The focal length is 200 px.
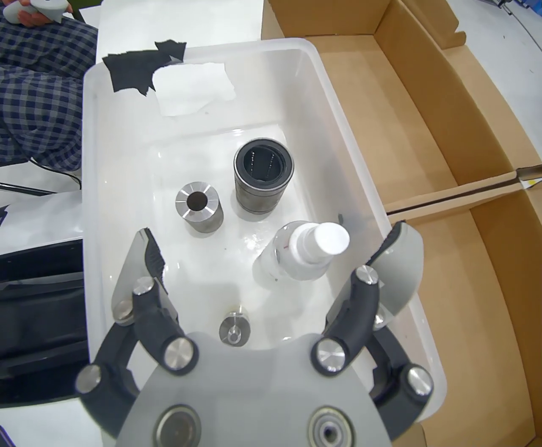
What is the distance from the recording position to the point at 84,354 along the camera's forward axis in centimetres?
43.5

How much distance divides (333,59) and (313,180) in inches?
9.31

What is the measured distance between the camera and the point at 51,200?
44.9 centimetres

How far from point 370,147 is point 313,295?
20.5 centimetres

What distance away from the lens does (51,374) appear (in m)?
0.40

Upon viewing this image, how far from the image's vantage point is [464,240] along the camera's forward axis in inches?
9.46

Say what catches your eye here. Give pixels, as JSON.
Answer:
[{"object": "clear bin", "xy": [254, 46]}, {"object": "clear tub", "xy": [321, 77]}]

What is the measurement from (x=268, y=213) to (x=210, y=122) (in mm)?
128

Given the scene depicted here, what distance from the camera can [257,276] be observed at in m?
0.22

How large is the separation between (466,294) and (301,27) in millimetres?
438

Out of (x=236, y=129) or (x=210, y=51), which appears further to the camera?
(x=236, y=129)

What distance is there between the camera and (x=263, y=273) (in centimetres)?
21.7

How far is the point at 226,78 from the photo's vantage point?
0.625 feet

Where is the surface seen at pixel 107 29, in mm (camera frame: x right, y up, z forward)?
(-251, 304, 299)

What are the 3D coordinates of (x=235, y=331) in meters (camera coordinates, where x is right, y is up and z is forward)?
(-0.021, -0.091, 0.157)

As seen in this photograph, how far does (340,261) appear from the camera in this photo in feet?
0.64

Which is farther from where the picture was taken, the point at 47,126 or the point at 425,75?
the point at 47,126

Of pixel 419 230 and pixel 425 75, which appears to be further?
pixel 425 75
